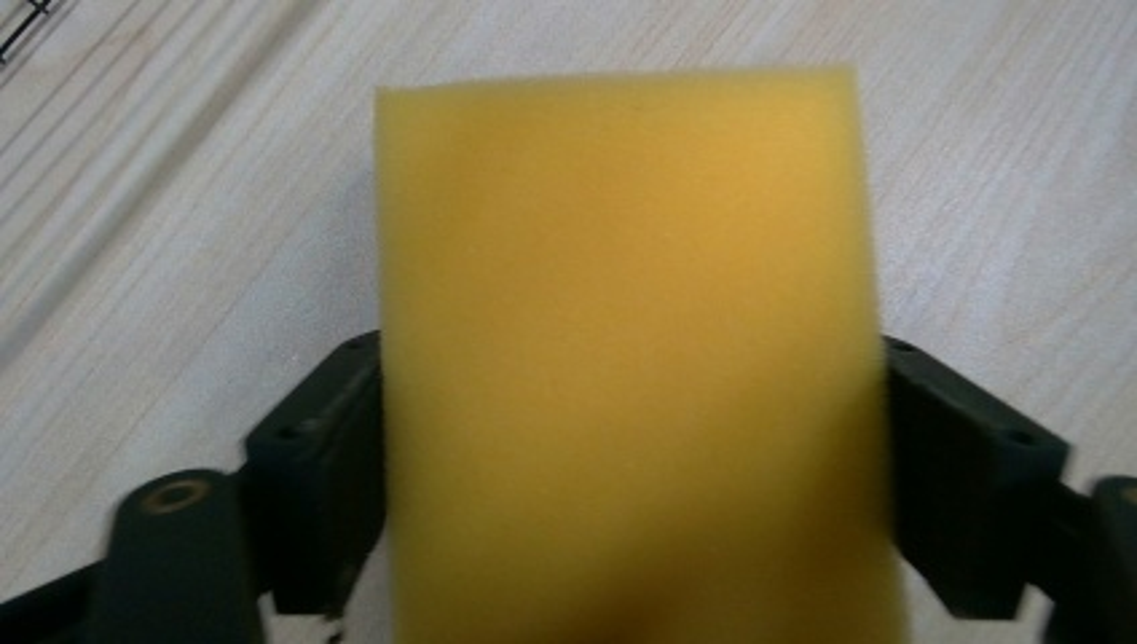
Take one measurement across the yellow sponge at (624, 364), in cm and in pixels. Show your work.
Real size: about 6.5 cm
Opposite edges: (383, 373), (882, 355)
Apparent size = sqrt((882 - 383)^2 + (373 - 355)^2) = 499 px
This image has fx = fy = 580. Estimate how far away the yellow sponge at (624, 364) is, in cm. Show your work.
Depth = focal length * real size / apparent size = 580 * 6.5 / 499 = 7.6 cm
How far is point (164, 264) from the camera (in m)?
0.11
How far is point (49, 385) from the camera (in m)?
0.11
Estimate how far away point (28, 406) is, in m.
0.11
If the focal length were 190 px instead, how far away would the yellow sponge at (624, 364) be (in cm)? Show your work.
Depth = focal length * real size / apparent size = 190 * 6.5 / 499 = 2.5 cm
